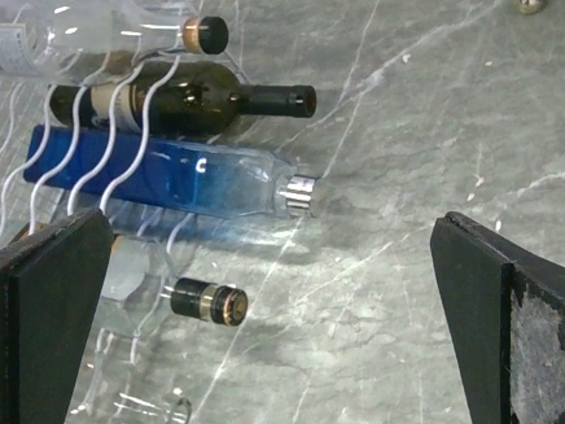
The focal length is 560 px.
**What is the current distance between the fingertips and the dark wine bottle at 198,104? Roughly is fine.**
Straight-line range from the fingertips to the dark wine bottle at 198,104: 39 centimetres.

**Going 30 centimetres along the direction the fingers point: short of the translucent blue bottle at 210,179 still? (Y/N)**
N

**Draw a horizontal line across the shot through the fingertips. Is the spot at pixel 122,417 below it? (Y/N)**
Y.

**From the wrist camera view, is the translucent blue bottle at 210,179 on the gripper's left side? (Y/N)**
Y

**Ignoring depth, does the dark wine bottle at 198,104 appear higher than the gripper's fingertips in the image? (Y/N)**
Y.

